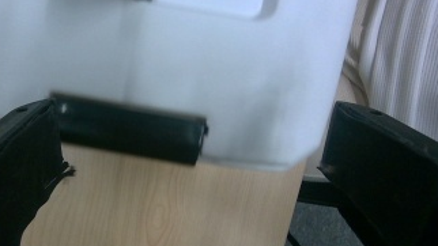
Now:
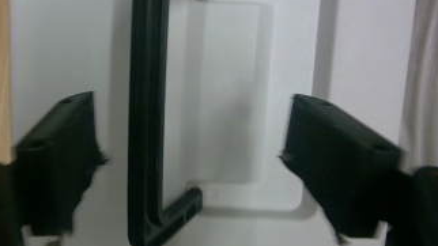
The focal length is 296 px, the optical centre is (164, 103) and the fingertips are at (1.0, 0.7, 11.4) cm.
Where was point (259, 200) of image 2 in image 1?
[217, 2]
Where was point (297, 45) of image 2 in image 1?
out of view
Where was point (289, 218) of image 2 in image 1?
[248, 20]
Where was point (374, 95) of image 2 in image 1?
out of view
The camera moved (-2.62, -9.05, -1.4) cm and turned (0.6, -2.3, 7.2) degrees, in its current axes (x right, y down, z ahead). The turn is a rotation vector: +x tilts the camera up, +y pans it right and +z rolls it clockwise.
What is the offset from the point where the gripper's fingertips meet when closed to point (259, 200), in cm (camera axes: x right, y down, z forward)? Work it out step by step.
In image 1: (217, 2)
Lens distortion: small
Corrected for the turn = (217, 2) rotated by (-0.6, 2.3, -7.2) degrees = (216, -2)
Shift in y = -2 - 200 = -202 px
Pixels from centre = -2 - 103 = -105 px
Depth = (focal length * move down - pixels from centre * move ahead) / shift = (296 * (-9.05) - (-105) * (-1.4)) / (-202) = (-2678.8 - 147) / (-202) = -2825.8 / (-202) = 14.0 cm
Right of the camera = (x - centre x) * depth / focal length = (259 - 164) * 14.0 / 296 = 4.5 cm
Down from the camera = (y - centre y) * depth / focal length = (200 - 103) * 14.0 / 296 = 4.6 cm
From the fingertips = (right, down, depth) - fingertips = (4.5, 4.6, 14.0) - (1.0, 0.7, 11.4) = (3.5, 3.9, 2.6) cm
Is that point where the fingertips would close? no
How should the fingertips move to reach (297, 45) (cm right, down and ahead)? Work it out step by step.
In image 1: out of view, so can't triangulate
Depth ≈ 13.4 cm
Right of the camera = (x - centre x) * depth / focal length = (297 - 164) * 13.4 / 296 = 6.0 cm
Down from the camera = (y - centre y) * depth / focal length = (45 - 103) * 13.4 / 296 = -2.6 cm
From the fingertips = (right, down, depth) - fingertips = (6.0, -2.6, 13.4) - (1.0, 0.7, 11.4) = (5.0, -3.3, 2.0) cm
Is that point where the fingertips would close? no
